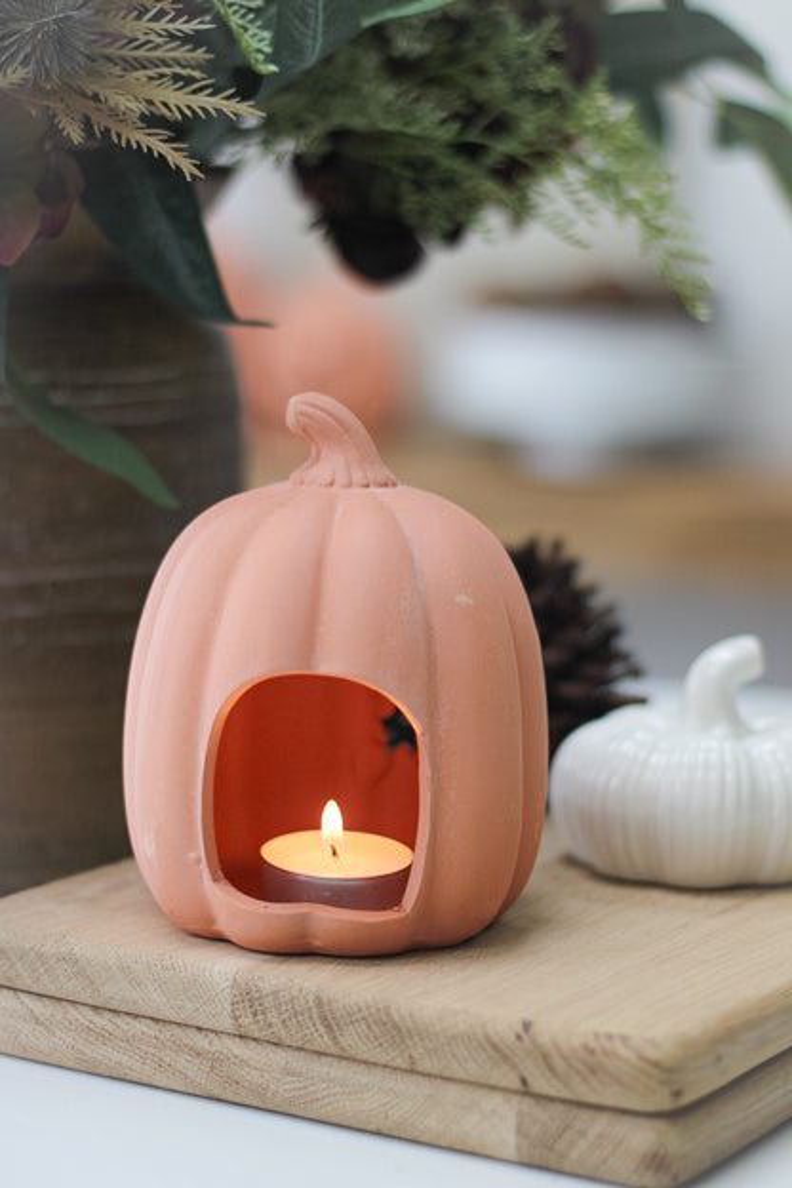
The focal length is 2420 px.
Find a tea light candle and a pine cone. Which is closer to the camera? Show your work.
Tea light candle: at (336, 867), depth ≈ 61.6 cm
Pine cone: at (574, 638), depth ≈ 75.7 cm
Compare the depths: 61.6 < 75.7
Answer: tea light candle
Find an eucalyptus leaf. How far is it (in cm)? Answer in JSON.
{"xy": [155, 227], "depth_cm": 65.8}
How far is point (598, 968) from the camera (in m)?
0.59
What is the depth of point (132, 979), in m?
0.60
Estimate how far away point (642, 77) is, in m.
0.80
